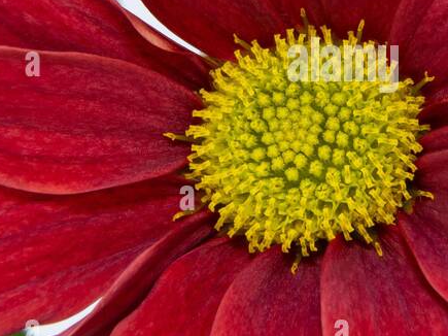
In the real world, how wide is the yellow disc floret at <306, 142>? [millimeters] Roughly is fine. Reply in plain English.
17 mm wide.
